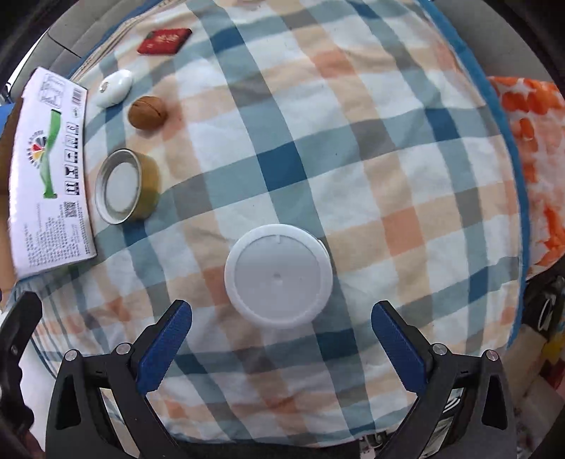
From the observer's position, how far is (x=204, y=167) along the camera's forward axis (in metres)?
0.16

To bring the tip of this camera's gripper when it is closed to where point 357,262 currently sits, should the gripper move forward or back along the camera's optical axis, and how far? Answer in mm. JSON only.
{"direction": "forward", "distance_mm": 24}

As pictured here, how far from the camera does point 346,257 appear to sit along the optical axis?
154 mm

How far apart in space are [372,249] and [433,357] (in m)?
0.10

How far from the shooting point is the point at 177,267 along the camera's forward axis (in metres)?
0.17

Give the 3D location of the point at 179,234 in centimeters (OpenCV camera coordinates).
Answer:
(-8.3, -0.5, 16.8)

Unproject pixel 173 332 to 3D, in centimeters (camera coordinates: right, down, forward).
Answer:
(-4.9, 4.3, 8.6)

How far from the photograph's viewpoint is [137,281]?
18.0 cm

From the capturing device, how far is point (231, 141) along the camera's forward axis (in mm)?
153

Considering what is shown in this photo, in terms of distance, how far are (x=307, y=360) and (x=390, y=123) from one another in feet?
0.68

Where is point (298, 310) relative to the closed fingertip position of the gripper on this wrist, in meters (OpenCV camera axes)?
(0.011, 0.008, 0.006)

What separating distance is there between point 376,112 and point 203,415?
0.37 metres

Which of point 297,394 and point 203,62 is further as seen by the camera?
point 297,394

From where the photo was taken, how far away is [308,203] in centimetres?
15.3

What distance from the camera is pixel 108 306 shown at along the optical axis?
19.1cm

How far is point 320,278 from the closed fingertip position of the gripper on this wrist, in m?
0.03

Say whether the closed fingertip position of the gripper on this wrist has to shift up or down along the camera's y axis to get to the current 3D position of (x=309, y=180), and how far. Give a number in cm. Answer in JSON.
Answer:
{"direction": "up", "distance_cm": 7.9}

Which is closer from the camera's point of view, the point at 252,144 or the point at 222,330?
the point at 252,144

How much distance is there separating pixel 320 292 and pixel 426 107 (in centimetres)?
17.4

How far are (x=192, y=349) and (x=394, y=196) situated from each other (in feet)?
0.73

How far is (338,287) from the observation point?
157 mm

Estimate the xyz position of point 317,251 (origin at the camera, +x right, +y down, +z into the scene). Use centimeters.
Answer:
(2.3, 0.6, 12.8)

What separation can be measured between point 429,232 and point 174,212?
20.7cm

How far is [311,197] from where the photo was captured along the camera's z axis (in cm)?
15.2

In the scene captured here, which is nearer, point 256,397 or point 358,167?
point 358,167
